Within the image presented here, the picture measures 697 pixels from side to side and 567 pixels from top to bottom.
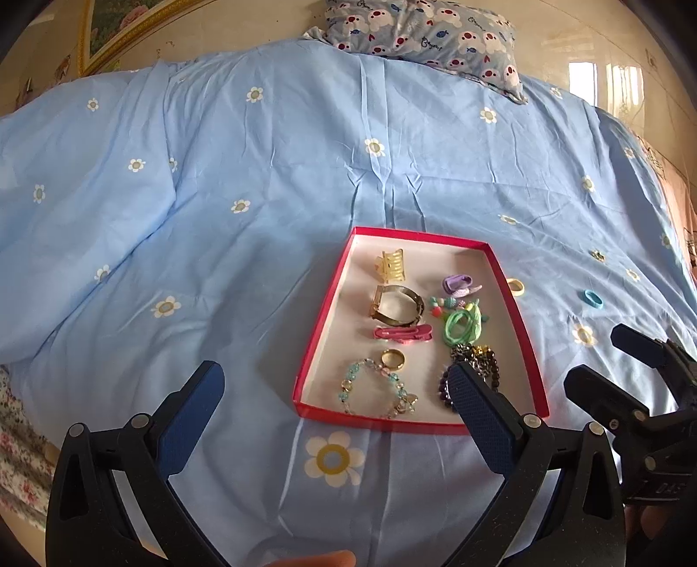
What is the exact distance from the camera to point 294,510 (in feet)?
0.479

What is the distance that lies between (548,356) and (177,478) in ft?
1.262

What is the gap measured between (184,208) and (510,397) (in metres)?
0.752

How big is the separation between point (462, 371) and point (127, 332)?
41.2 cm

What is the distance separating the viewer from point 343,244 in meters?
0.432

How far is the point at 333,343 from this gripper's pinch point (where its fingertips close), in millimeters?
132

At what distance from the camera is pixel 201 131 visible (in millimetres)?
565

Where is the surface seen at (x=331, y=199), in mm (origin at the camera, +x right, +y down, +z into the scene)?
(-10, -184, 546)

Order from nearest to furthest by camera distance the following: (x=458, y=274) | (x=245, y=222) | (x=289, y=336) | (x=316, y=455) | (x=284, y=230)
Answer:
(x=316, y=455) < (x=289, y=336) < (x=458, y=274) < (x=284, y=230) < (x=245, y=222)

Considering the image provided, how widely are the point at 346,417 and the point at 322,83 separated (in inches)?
25.12

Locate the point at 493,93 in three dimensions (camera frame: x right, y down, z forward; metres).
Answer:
(0.404, -0.495, 0.467)

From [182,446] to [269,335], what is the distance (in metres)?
0.214

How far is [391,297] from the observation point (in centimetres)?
31.2

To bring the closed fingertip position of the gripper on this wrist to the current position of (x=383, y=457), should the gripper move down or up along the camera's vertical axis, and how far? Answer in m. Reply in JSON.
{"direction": "down", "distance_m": 0.093}

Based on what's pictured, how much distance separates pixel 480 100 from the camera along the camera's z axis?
48.0 centimetres

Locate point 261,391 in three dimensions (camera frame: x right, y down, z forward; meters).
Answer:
(-0.068, 0.096, 0.226)

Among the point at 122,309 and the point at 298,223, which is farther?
the point at 298,223

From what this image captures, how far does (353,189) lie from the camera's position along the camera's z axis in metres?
0.545

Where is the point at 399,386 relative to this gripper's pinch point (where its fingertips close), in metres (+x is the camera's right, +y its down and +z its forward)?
(0.054, 0.051, 0.085)

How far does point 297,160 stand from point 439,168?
322mm

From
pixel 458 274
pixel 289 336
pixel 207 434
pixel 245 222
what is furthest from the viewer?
pixel 245 222

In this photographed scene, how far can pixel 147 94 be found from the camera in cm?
50.6

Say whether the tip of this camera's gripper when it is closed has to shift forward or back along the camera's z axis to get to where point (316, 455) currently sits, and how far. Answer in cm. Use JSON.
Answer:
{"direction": "forward", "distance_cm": 4.8}

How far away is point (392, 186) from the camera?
54.2cm

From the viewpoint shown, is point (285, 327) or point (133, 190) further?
point (133, 190)

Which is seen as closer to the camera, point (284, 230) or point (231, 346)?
point (231, 346)

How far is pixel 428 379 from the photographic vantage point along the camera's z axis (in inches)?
8.72
